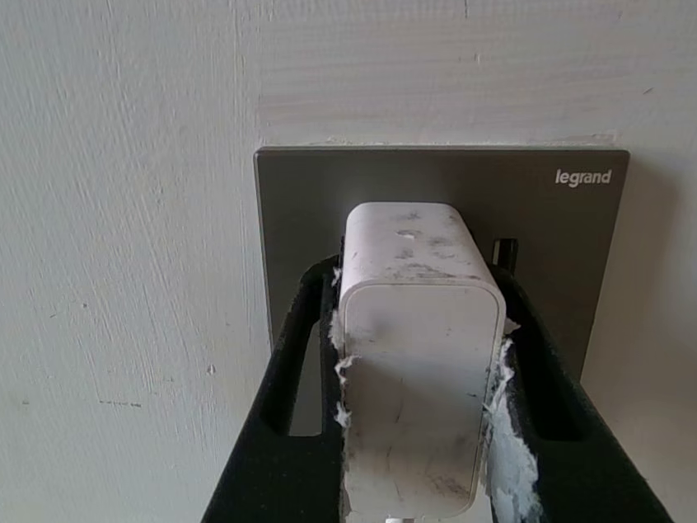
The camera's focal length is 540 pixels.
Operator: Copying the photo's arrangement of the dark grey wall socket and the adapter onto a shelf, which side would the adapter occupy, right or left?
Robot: Right.
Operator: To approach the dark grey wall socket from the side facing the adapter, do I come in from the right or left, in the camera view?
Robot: Right.
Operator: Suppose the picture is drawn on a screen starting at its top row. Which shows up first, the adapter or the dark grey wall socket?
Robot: The dark grey wall socket.
